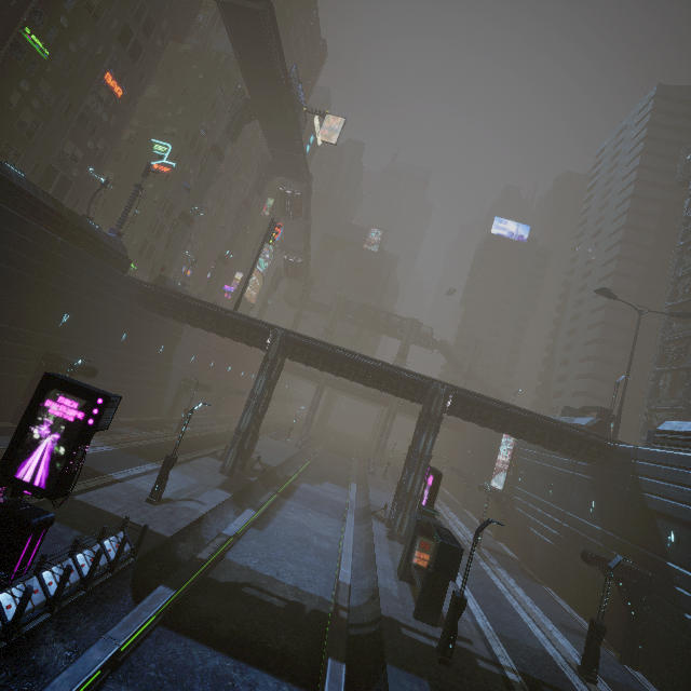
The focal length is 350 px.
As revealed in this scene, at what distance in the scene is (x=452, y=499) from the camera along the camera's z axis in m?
52.9

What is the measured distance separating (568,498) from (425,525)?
683 inches

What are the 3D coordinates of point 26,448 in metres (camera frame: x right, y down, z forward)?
(-9.37, 3.03, 10.15)

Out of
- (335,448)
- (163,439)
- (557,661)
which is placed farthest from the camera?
(335,448)

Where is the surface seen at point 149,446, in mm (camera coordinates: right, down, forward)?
(-15385, 7926, 27125)

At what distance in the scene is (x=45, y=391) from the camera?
1041 cm

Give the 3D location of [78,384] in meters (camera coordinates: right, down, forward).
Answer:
(-7.98, 1.18, 10.32)

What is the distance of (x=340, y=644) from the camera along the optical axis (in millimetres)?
13070

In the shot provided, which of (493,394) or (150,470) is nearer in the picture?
(150,470)

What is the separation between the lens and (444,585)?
1603 cm

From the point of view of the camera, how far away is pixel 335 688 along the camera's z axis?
11.0m

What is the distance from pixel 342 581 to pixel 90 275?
1002 inches

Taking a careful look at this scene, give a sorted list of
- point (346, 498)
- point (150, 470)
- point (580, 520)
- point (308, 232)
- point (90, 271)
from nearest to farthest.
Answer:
1. point (150, 470)
2. point (90, 271)
3. point (580, 520)
4. point (346, 498)
5. point (308, 232)

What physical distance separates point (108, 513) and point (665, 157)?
91461mm

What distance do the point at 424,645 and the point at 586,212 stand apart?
8925cm

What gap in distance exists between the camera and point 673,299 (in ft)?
132

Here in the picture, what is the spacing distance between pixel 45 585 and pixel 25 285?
17978 millimetres

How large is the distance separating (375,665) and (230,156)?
62389 millimetres

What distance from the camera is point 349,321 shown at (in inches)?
3125

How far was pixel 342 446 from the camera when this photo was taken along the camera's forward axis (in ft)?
261

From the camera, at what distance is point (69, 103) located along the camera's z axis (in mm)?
29500

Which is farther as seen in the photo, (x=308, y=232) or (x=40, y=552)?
(x=308, y=232)

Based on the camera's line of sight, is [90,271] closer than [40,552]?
No
